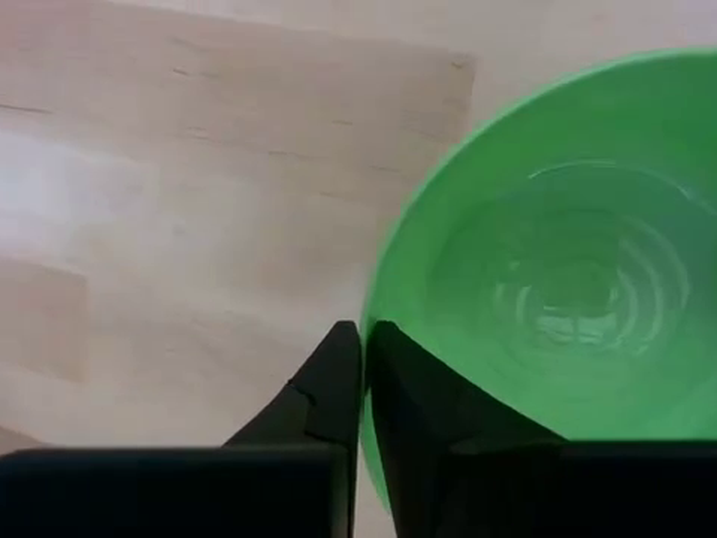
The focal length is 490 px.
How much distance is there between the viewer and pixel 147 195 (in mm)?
152

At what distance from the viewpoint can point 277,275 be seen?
0.508 feet

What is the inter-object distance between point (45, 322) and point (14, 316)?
0.013 metres

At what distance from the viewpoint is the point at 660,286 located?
14.2 centimetres

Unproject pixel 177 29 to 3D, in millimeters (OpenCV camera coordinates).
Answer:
(-53, -70, 138)

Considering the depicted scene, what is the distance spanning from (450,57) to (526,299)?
73mm

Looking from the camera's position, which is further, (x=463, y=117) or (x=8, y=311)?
(x=8, y=311)

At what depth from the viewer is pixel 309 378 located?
0.076 meters

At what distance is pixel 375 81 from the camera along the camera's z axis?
0.137 m

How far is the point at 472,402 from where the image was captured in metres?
0.071

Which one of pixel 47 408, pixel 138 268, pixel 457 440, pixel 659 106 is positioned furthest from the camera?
pixel 47 408

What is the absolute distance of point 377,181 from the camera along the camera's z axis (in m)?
0.144

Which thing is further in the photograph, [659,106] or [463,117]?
[463,117]

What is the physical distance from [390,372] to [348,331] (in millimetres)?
19

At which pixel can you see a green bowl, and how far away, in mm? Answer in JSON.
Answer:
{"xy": [584, 269], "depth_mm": 144}

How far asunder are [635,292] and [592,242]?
0.064 ft

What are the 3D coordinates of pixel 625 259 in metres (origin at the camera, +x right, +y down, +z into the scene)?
(0.075, -0.003, 0.142)

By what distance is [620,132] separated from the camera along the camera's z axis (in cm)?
12.3
